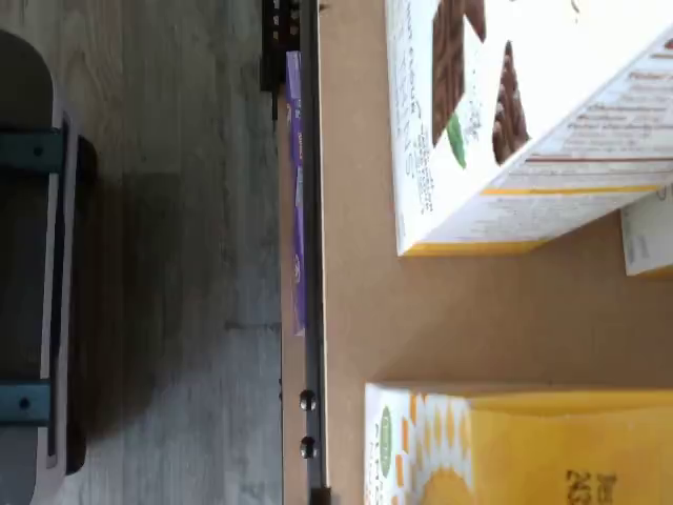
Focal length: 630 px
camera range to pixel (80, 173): 0.765 m.
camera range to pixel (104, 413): 0.896 m.
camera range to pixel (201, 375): 0.920 m.
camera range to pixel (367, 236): 0.249 m.
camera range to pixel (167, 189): 0.960 m.
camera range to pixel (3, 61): 0.631 m.
